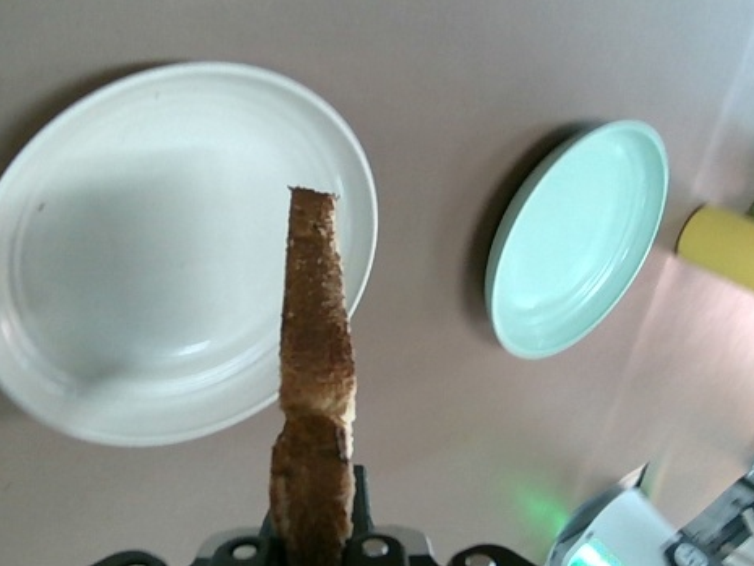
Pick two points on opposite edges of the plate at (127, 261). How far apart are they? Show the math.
Real span ≈ 19.4 cm
Opposite edges: (26, 411), (311, 91)
Span in pixels = √((311 - 26)² + (411 - 91)²) = 429 px
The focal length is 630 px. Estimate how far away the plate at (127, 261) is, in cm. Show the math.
Depth = focal length · real span / span in pixels = 630 · 19.4 / 429 = 28.5 cm
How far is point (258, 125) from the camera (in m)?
0.30
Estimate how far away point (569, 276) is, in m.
0.54
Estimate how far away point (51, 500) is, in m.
0.34
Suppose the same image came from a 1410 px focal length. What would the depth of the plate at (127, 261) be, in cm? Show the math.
Depth = focal length · real span / span in pixels = 1410 · 19.4 / 429 = 63.8 cm
